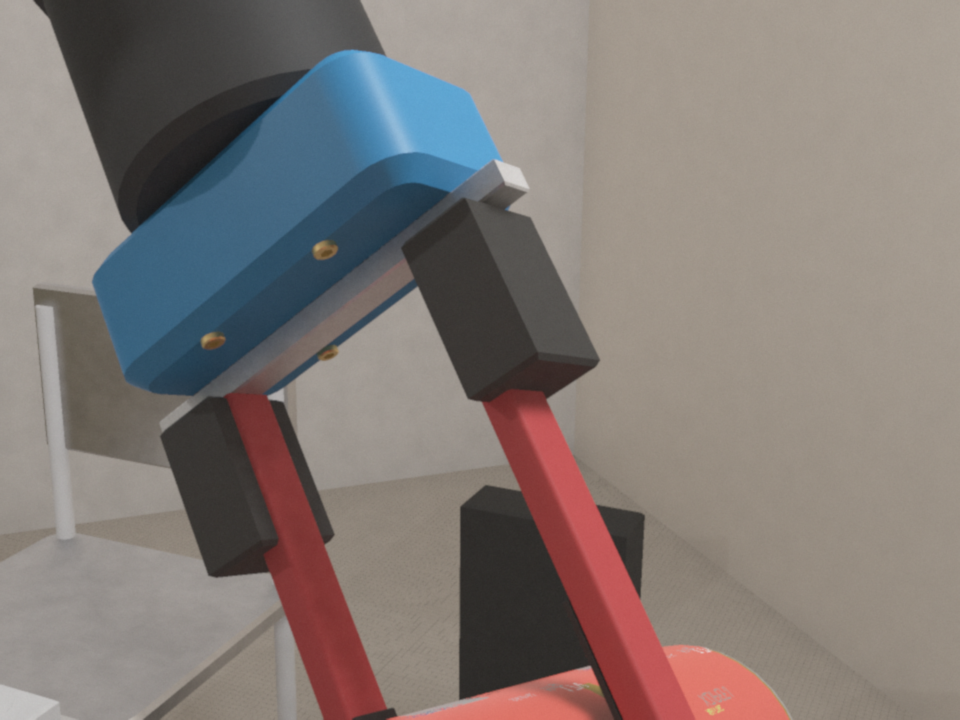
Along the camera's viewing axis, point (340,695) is 0.25 metres out.
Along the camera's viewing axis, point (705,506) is 2.95 metres out.
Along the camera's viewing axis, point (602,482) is 3.39 metres out.
